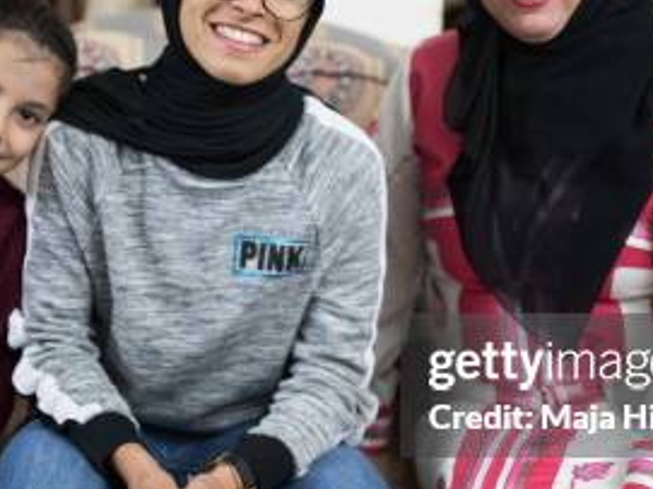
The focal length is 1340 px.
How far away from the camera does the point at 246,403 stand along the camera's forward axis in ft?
4.99

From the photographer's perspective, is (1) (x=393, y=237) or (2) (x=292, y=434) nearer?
(2) (x=292, y=434)

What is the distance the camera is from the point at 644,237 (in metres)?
1.57

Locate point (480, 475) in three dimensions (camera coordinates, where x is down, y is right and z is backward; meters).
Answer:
(0.26, 0.17, -1.51)

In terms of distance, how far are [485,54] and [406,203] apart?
0.22m

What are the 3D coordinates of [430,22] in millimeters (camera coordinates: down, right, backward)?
(-365, 170, -2207)

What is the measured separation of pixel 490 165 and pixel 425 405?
0.32 m

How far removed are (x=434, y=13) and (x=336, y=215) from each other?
813 mm

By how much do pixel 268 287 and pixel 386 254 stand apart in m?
0.29

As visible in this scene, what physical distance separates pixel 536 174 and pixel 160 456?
54 cm

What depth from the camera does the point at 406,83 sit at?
1.72m

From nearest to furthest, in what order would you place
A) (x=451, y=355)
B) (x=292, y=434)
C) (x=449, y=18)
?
(x=292, y=434)
(x=451, y=355)
(x=449, y=18)

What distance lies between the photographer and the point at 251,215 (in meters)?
1.47

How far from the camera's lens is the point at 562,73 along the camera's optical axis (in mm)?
1563

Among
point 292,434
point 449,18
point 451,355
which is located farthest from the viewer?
point 449,18

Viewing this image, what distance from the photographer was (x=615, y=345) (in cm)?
160

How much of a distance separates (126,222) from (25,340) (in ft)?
0.58

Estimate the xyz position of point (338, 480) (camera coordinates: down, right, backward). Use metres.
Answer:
(0.25, 0.01, -1.44)

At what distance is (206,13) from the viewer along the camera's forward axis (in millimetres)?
1435

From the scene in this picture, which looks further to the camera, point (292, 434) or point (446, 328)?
point (446, 328)

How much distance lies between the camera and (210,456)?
149 centimetres

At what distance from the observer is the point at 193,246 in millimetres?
1458

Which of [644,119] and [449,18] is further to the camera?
[449,18]
